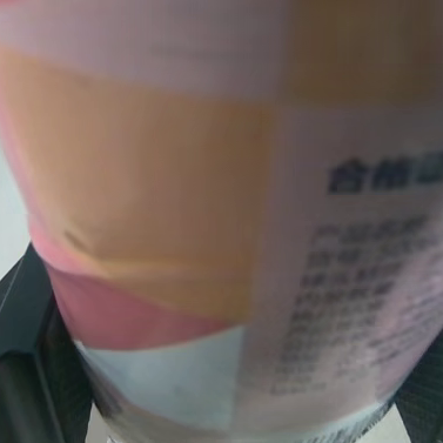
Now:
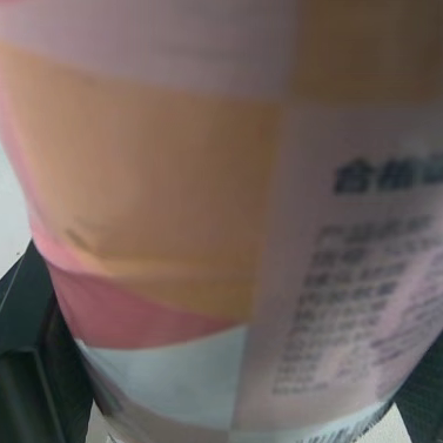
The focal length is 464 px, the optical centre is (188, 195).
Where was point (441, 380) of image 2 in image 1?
on the gripper
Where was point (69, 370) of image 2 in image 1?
on the gripper
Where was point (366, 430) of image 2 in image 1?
on the gripper
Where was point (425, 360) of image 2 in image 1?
on the gripper
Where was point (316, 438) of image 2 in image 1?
on the gripper
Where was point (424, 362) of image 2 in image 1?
on the gripper
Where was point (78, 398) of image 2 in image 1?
on the gripper
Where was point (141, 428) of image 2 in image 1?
on the gripper
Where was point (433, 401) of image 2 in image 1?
on the gripper
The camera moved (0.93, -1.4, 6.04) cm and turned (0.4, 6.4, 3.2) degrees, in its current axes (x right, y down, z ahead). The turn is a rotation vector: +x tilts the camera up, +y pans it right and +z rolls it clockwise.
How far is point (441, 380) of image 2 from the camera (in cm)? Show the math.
Match in image 1: it moves with the camera, so can't triangulate
Depth: about 6.2 cm
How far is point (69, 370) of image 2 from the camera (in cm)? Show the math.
Match in image 1: it moves with the camera, so can't triangulate
Depth: about 6.6 cm
